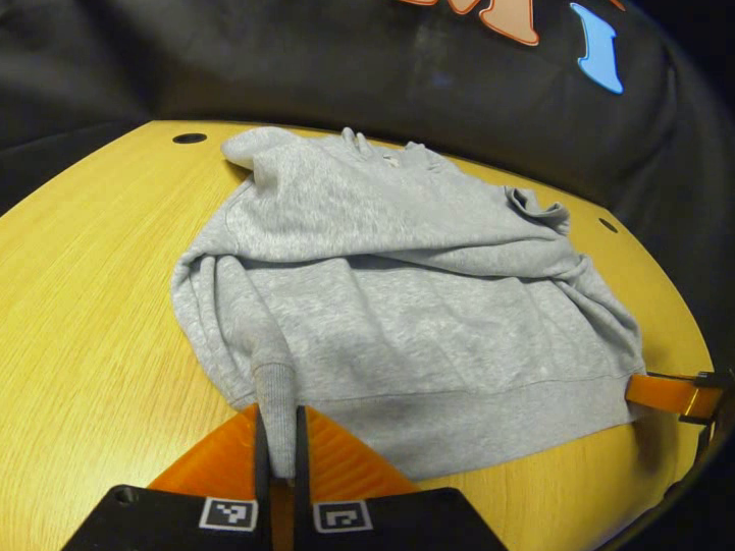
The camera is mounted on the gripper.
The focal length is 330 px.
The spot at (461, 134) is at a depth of 531 millimetres.
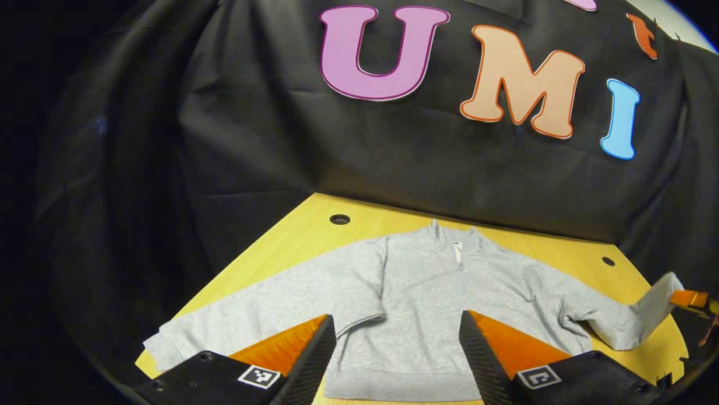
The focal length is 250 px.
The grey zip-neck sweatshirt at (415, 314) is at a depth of 352 millimetres.
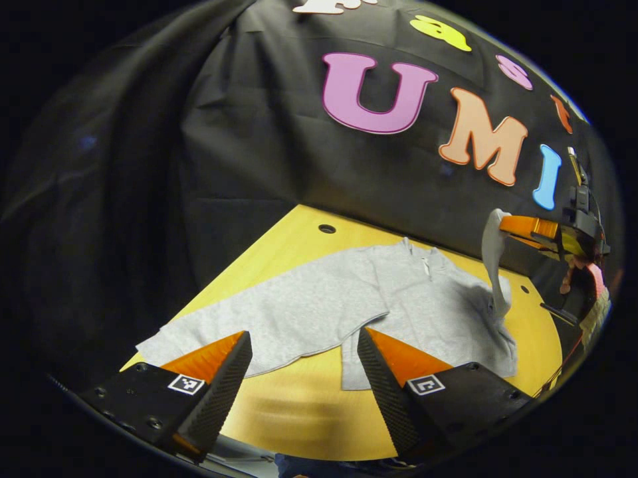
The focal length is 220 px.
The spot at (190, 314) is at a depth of 263 millimetres.
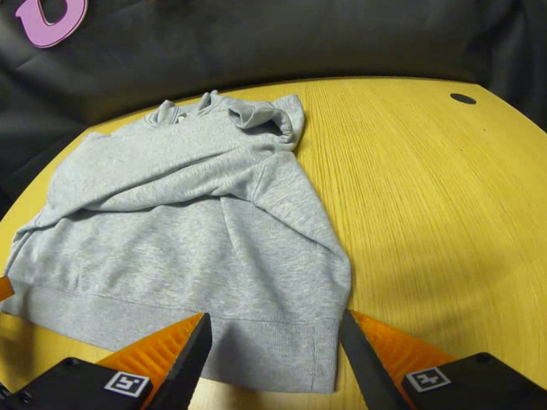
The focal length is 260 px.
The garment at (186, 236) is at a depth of 224 millimetres.
